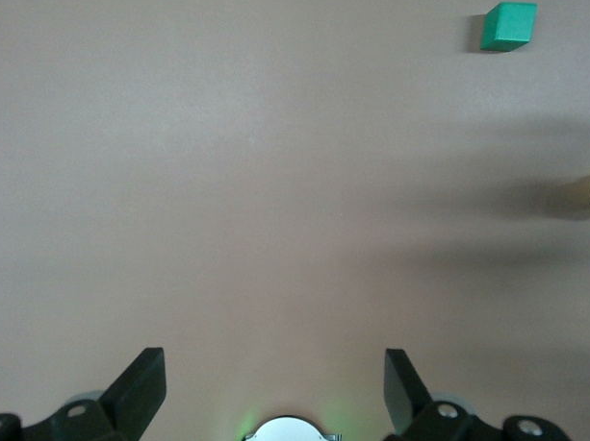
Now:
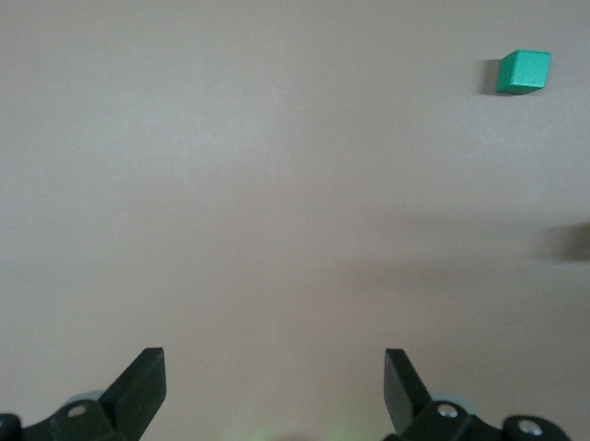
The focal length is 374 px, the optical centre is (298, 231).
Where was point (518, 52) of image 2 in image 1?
[502, 4]
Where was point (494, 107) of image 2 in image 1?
[479, 65]
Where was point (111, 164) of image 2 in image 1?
[89, 141]
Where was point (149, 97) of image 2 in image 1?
[124, 69]
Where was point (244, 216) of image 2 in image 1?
[228, 189]
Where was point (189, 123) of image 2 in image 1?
[166, 95]
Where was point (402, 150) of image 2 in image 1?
[386, 114]
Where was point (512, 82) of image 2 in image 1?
[497, 37]
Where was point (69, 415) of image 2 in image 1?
on the gripper
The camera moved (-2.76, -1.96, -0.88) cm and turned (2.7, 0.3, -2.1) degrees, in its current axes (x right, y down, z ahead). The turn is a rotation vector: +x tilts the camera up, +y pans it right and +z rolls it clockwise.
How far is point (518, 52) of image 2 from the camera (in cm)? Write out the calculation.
Same point in image 1: (502, 4)
Lens distortion: small
Corrected for the turn = (502, 4) rotated by (-2.7, -0.3, 2.1) degrees = (502, 35)
Parallax in y = 35 - 52 = -17 px
Pixels from centre = 35 - 231 = -196 px
Depth = (focal length * move down - pixels from centre * move ahead) / parallax = (374 * (-1.96) - (-196) * (-0.88)) / (-17) = (-733.04 - 172.48) / (-17) = -905.52 / (-17) = 53.3 cm
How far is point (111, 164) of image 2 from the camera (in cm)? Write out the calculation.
Same point in image 1: (89, 141)
Lens distortion: small
Corrected for the turn = (89, 141) rotated by (-2.7, -0.3, 2.1) degrees = (92, 152)
Parallax in x = 92 - 111 = -19 px
Pixels from centre = 92 - 298 = -206 px
Depth = (focal length * move right - pixels from centre * move ahead) / parallax = (374 * (-2.76) - (-206) * (-0.88)) / (-19) = (-1032.24 - 181.28) / (-19) = -1213.52 / (-19) = 63.9 cm
